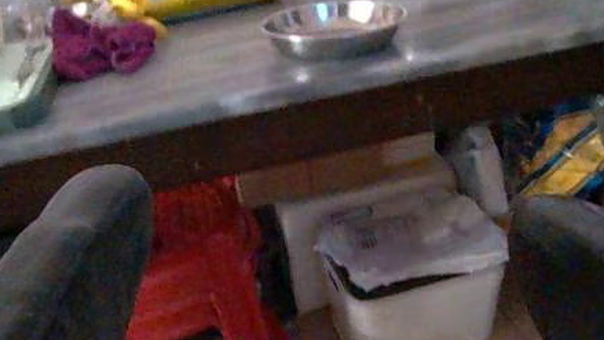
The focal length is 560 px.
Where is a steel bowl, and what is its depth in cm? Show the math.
Position in the image: (339, 39)
Edge pixels: (268, 37), (399, 22)
Span in the image = √((399 - 268)² + (37 - 22)²) = 132 px
Actual span ≈ 13.0 cm
Depth = focal length · actual span / span in the image = 560 · 13.0 / 132 = 55.2 cm
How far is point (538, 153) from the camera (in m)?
1.065
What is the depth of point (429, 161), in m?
1.186
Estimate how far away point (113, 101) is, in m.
0.532
